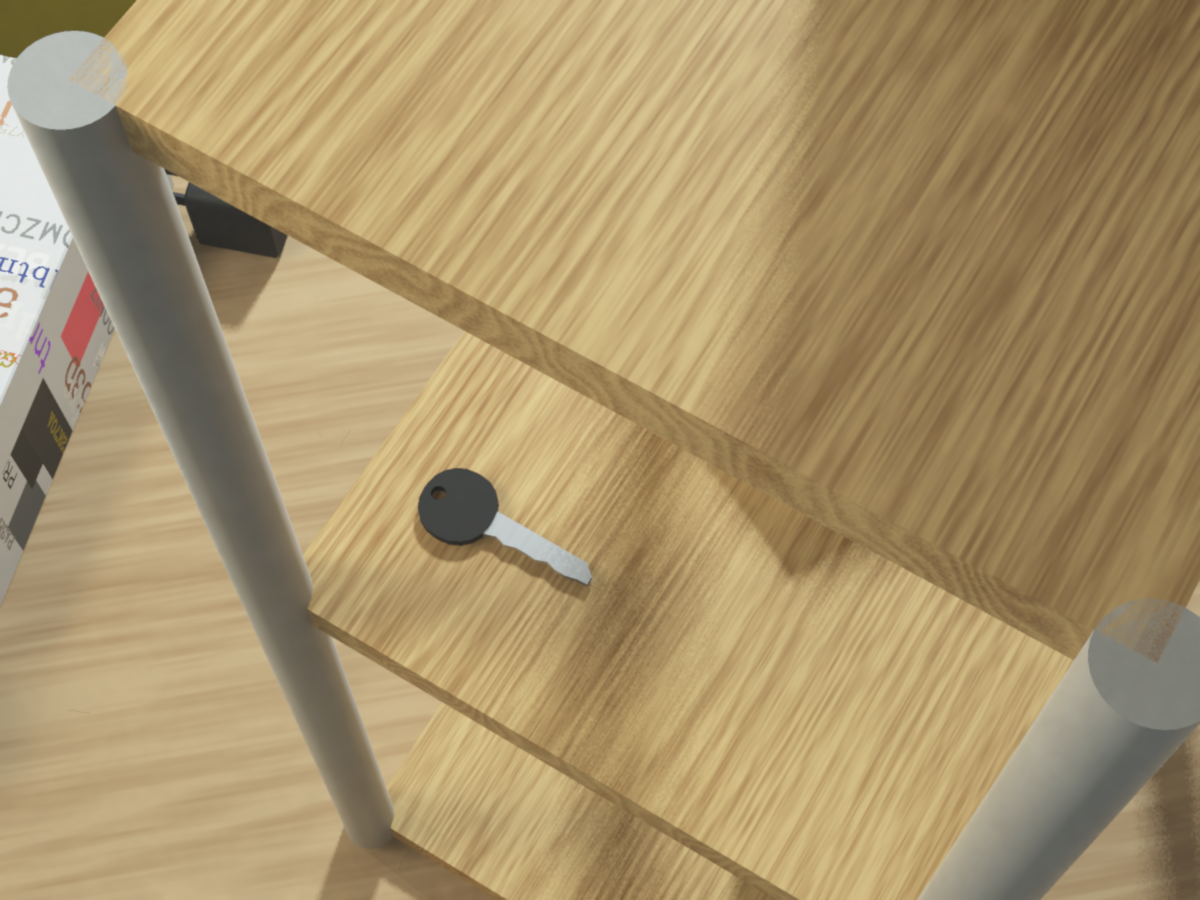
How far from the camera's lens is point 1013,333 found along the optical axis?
28.1 centimetres

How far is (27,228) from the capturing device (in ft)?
2.368

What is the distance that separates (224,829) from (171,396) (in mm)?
356

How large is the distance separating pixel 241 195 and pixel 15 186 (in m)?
0.463

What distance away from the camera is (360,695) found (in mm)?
719

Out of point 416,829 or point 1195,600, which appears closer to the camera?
point 416,829

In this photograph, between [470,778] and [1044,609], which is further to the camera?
[470,778]

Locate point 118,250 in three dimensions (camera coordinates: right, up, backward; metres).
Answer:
(-0.080, 0.033, -0.328)

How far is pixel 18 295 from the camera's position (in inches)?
27.94

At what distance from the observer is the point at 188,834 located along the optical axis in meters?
0.697

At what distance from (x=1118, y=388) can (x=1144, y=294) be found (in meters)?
0.016

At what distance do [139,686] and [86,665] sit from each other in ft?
0.072

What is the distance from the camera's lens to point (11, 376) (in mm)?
696

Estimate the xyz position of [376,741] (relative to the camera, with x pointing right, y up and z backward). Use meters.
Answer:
(-0.081, -0.105, -0.712)

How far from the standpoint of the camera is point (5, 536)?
723 mm

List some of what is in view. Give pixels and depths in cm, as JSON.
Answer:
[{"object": "key", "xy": [482, 519], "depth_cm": 49.9}]

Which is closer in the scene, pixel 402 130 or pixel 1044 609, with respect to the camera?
pixel 1044 609

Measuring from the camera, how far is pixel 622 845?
0.683 m
